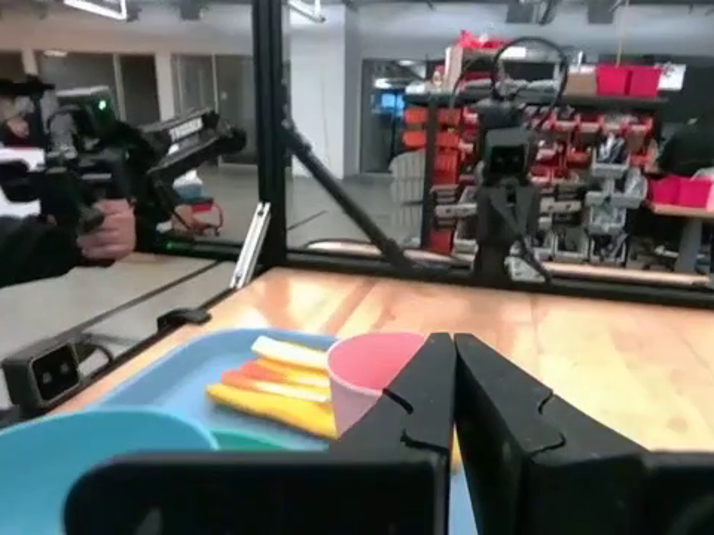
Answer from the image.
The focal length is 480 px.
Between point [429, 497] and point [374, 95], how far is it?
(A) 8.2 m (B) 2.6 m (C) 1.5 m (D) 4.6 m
D
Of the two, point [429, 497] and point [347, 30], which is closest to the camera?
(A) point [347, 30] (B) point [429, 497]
B
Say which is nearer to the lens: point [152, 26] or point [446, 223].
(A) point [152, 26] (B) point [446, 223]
B
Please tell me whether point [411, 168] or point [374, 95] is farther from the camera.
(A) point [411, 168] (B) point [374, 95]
B
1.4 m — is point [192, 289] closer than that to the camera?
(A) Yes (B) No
B
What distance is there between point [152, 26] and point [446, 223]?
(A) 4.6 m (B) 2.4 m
A
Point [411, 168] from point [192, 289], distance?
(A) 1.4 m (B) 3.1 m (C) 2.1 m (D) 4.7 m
A
